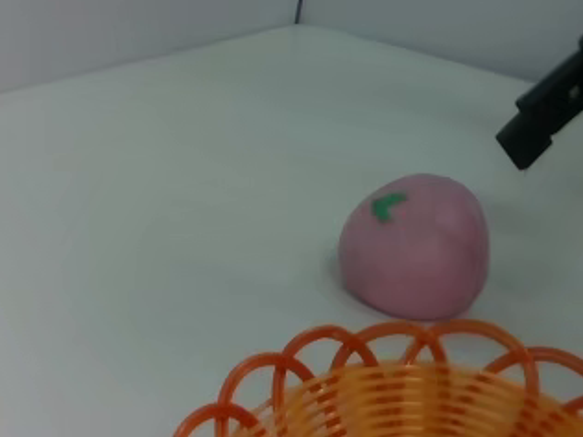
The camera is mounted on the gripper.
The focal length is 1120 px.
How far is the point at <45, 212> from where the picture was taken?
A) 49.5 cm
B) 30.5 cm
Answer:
A) 49.5 cm
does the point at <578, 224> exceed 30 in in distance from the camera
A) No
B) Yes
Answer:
A) No
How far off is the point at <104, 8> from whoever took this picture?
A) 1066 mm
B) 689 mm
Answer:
B) 689 mm
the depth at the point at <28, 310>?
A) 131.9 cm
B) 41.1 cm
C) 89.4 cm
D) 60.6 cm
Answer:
B) 41.1 cm
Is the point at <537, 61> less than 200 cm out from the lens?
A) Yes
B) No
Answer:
A) Yes
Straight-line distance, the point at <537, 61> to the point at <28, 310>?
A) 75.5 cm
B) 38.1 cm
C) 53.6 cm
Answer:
C) 53.6 cm
